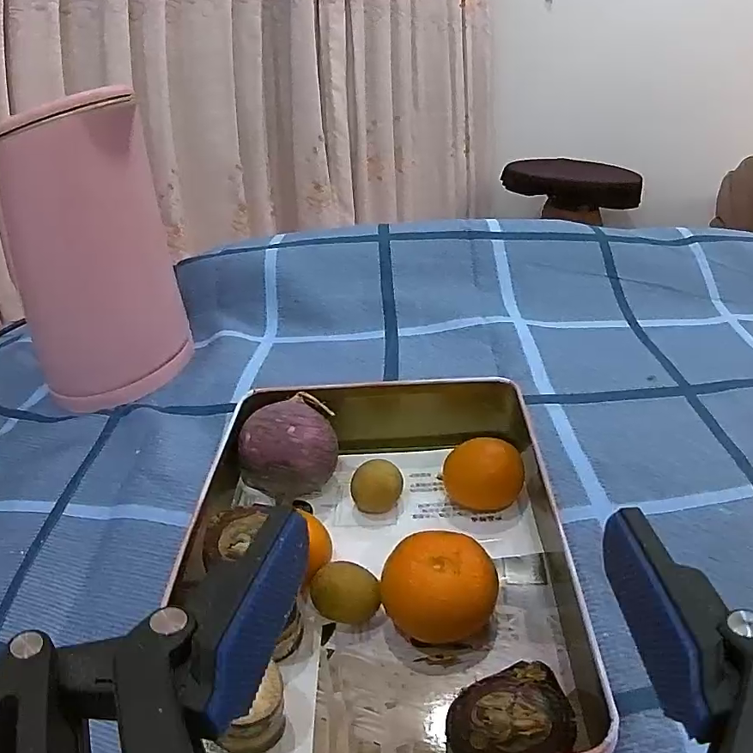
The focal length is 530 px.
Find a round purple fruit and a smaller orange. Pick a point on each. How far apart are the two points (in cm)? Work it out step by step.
Round purple fruit: at (287, 446), depth ≈ 23.9 cm
Smaller orange: at (484, 474), depth ≈ 24.6 cm
Difference across the image ≈ 9.4 cm
Depth difference = 24.6 − 23.9 = 0.7 cm
Straight-line distance = √(difference across the image² + depth difference²) = √(9.4² + 0.7²) = 9.4 cm
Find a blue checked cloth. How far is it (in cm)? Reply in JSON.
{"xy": [663, 345], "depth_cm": 41.0}
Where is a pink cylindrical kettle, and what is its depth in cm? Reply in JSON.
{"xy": [88, 251], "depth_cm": 28.9}
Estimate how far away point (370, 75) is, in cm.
156.5
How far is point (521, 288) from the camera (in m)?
0.459
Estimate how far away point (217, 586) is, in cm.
8.3
